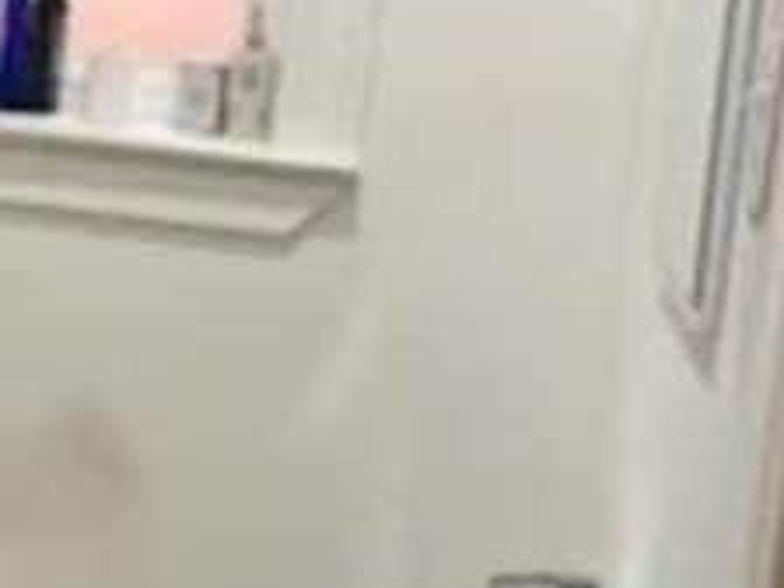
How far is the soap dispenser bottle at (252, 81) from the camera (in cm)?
299.8
